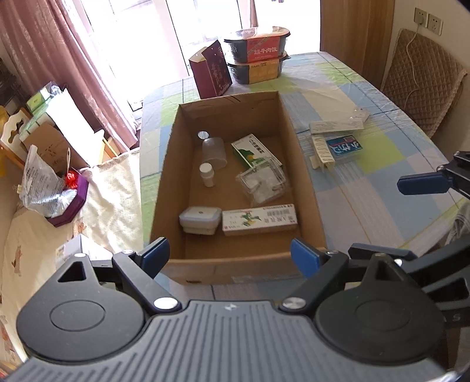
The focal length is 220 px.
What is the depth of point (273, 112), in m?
0.447
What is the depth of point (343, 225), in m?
0.355
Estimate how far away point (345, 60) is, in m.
0.828
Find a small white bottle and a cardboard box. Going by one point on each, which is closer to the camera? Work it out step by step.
Small white bottle: pixel (206, 170), depth: about 41.5 cm
Cardboard box: pixel (213, 78), depth: about 56.9 cm
Comparison: 41.5 < 56.9
Answer: small white bottle
